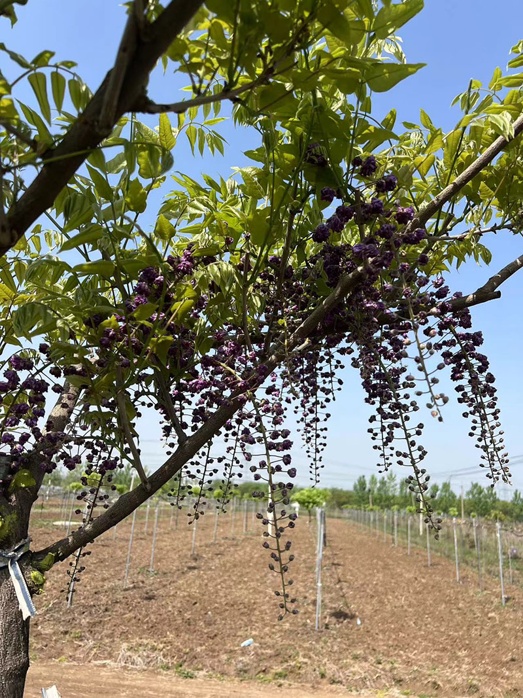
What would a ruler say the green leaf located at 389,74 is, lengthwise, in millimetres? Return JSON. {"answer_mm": 77}
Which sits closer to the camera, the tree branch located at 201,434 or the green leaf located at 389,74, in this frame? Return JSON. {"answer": "green leaf"}
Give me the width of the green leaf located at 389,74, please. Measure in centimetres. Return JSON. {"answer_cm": 3.2}
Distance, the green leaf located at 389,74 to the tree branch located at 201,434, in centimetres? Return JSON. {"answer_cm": 61.3}
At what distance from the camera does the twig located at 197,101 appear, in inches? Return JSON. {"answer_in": 31.1}
